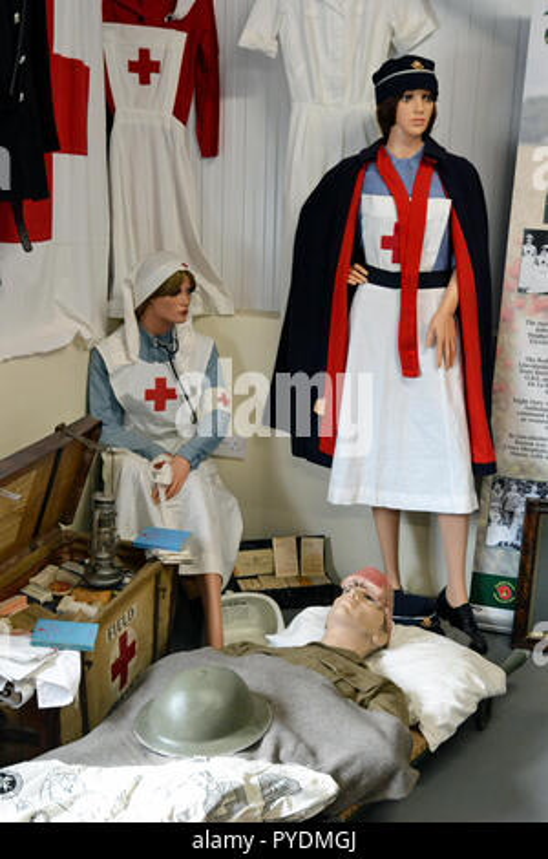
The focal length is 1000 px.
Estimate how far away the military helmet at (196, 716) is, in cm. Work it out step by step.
Endpoints: (137, 714), (271, 714)
Real size: about 27.7 cm
Size in pixels = 271 - 137 = 134 px
Depth = focal length * real size / size in pixels = 1000 * 27.7 / 134 = 206.7 cm
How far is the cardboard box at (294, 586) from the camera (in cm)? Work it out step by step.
Endpoints: (228, 585), (338, 585)
Real size: about 39.0 cm
Size in pixels = 338 - 228 = 110 px
Depth = focal length * real size / size in pixels = 1000 * 39.0 / 110 = 354.5 cm
